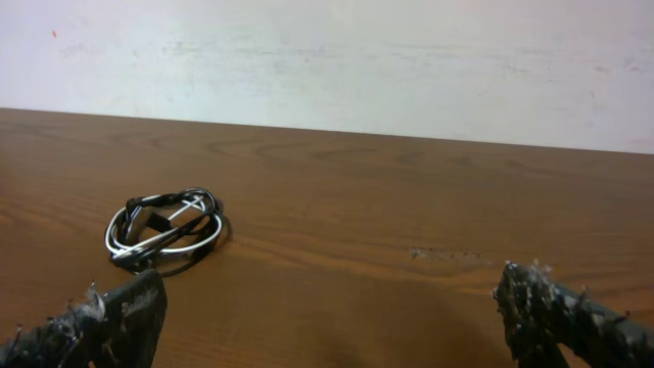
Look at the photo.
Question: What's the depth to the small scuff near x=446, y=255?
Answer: I'd estimate 348 mm.

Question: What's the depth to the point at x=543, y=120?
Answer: I'd estimate 546 mm.

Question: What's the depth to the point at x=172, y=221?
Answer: I'd estimate 402 mm.

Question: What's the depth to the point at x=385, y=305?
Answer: I'd estimate 296 mm.

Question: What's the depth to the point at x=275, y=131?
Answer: I'd estimate 641 mm.

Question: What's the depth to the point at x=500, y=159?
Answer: I'd estimate 529 mm.

